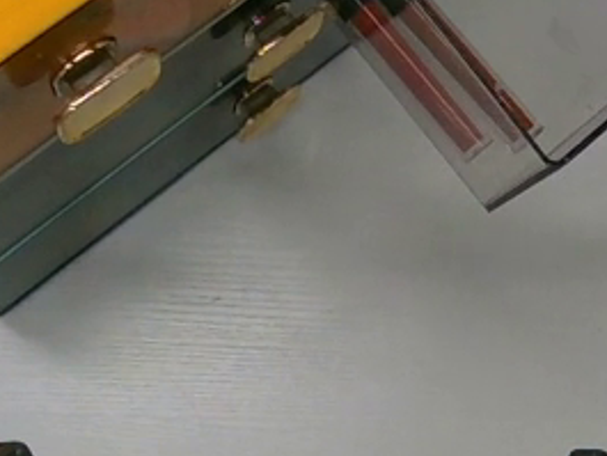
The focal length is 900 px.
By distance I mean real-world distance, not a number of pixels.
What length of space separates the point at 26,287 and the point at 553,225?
0.283 m

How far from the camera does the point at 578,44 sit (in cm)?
53.3

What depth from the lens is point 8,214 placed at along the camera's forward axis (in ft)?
1.127

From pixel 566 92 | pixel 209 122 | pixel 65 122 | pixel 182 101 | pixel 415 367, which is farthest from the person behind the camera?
pixel 566 92

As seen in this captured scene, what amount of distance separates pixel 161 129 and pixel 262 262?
4.36 inches

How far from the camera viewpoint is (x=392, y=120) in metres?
0.507

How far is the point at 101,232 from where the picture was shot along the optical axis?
46.5cm

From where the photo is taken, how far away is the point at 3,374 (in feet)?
1.466

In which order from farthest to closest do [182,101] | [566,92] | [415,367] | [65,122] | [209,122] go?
[566,92], [415,367], [209,122], [182,101], [65,122]

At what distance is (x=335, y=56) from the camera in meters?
0.512

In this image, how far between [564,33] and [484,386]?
0.694 ft

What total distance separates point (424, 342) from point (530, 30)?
0.633 ft

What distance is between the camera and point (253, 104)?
17.40 inches

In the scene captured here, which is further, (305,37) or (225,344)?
(225,344)

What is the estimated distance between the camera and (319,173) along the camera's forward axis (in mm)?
494

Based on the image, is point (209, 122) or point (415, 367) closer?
point (209, 122)

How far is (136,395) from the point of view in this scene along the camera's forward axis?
1.484 ft

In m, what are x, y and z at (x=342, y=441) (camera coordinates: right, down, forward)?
(0.020, 0.111, 0.458)

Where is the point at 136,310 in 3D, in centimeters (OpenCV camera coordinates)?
(-8.6, 4.3, 46.3)

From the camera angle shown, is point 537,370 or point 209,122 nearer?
point 209,122

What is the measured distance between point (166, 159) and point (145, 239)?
0.059 metres

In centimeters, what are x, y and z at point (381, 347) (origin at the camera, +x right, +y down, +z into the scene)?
(4.2, 6.4, 47.3)

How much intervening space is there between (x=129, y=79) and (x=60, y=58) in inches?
0.84
